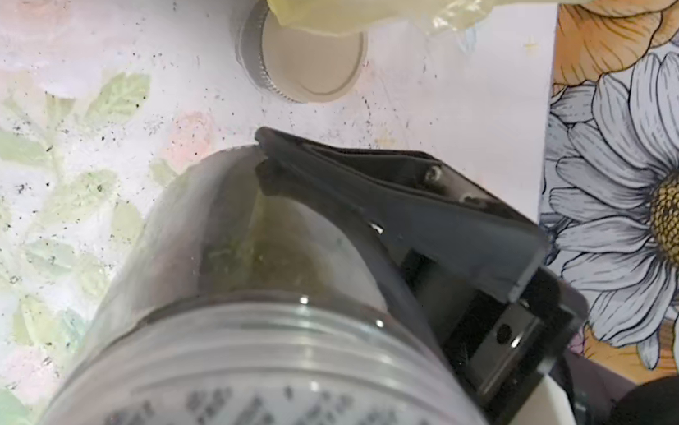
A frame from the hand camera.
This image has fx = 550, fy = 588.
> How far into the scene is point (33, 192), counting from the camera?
34.2 centimeters
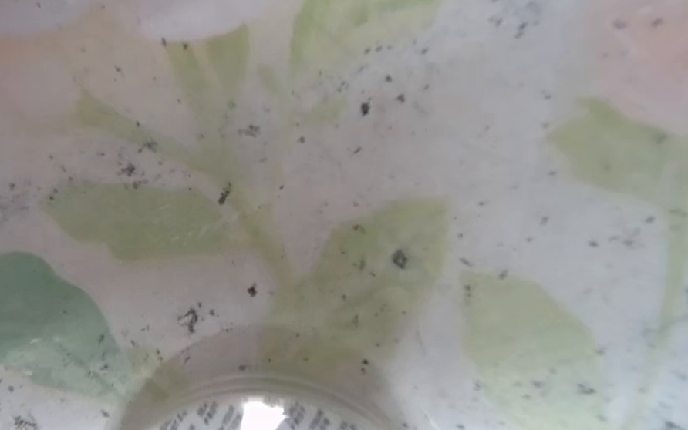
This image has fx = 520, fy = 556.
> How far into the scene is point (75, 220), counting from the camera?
11.5 centimeters
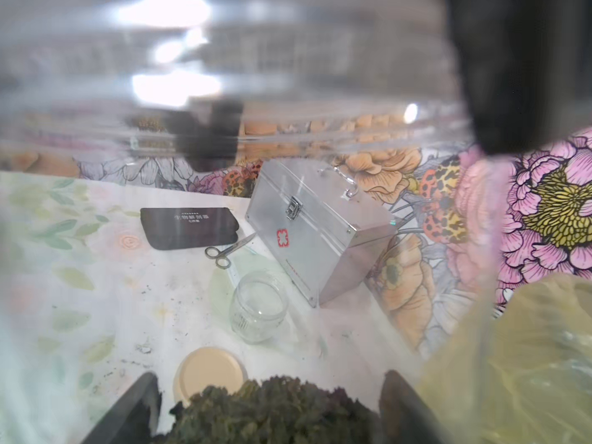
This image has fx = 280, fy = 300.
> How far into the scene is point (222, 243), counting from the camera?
52.9 centimeters
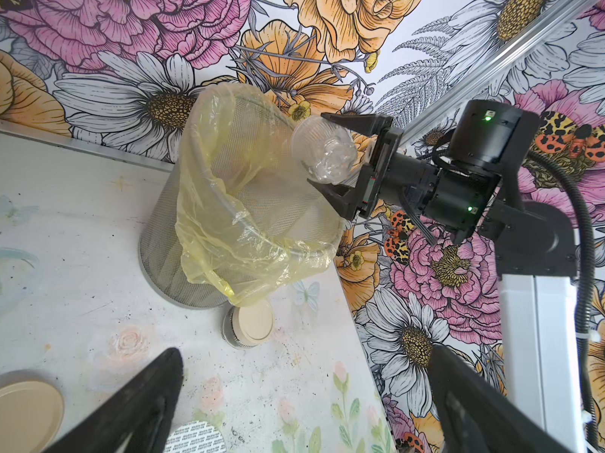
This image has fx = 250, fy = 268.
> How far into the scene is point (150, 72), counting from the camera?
42.2 centimeters
